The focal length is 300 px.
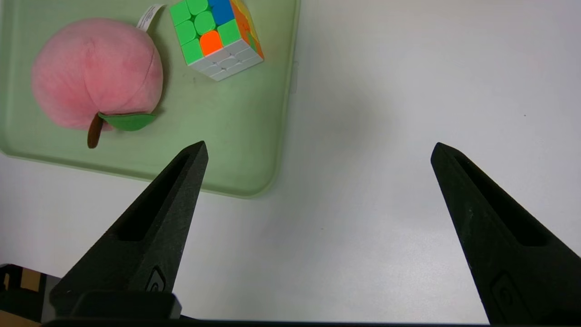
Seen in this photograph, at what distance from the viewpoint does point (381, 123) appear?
0.889 feet

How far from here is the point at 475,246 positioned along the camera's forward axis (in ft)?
0.286

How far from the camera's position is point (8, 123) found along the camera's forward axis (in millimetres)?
382

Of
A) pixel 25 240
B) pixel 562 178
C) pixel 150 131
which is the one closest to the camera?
pixel 562 178

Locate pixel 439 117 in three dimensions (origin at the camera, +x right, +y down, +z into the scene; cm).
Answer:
(13.0, -4.2, 25.9)

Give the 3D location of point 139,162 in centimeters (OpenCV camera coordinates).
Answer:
(-17.4, -0.3, 33.3)

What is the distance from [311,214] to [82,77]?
23.7 centimetres

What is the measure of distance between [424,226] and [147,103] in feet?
0.943

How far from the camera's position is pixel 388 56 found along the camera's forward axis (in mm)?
270

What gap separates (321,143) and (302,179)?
40mm

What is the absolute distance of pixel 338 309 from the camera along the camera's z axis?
281 mm

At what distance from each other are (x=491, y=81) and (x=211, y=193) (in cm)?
28.0

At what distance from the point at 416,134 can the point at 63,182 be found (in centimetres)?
41.1

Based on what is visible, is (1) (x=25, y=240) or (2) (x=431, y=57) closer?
(2) (x=431, y=57)

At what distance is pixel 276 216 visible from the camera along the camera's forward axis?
296 millimetres

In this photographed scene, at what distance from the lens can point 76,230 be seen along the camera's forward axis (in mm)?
358

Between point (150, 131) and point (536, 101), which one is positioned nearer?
point (536, 101)

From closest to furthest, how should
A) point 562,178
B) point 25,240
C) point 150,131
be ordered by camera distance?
point 562,178
point 150,131
point 25,240

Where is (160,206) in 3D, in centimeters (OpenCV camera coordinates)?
(-4.0, 1.2, 8.9)

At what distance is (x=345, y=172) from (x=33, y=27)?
16.91 inches

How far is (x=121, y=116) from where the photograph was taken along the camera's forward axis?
0.278 meters

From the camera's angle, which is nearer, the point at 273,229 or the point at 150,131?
the point at 273,229

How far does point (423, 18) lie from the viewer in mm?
262
